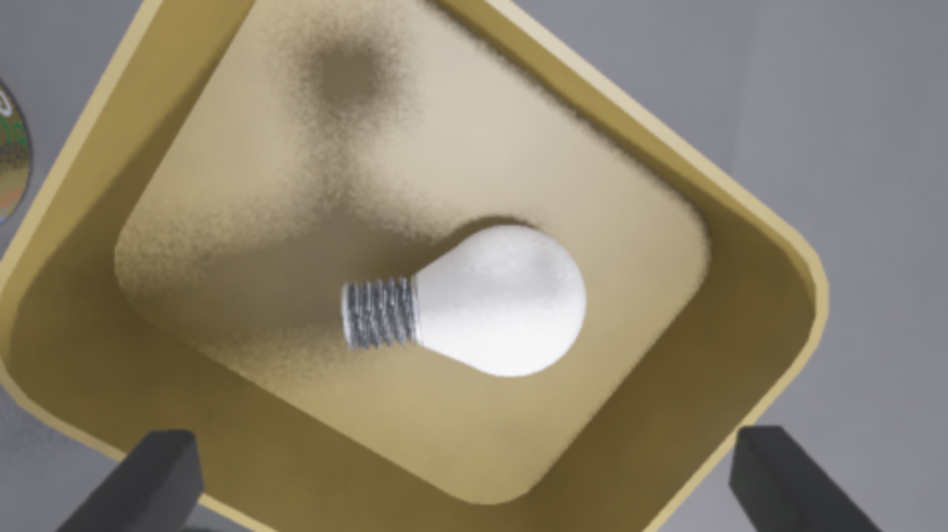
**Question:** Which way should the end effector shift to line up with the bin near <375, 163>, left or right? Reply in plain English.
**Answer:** From the hand's current position, the bin near <375, 163> is to the left.

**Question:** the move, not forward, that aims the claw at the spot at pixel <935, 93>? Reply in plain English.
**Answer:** The planar move that aligns the end effector with the spot at pixel <935, 93> is 7.2 inches to the right and 1.5 inches up.

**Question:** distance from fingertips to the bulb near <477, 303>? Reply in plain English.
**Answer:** Distance from the fingertips to the bulb near <477, 303>: 4.7 inches.

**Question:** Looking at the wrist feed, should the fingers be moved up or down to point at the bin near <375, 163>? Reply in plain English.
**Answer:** For pointing at the bin near <375, 163>, the required shift in the wrist image is up.

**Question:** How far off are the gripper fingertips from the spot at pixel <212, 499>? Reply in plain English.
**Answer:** Straight-line range from the fingertips to the spot at pixel <212, 499>: 5.3 inches.

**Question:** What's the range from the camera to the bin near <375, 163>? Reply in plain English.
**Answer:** Looking through the camera, the bin near <375, 163> is about 9.6 inches away.

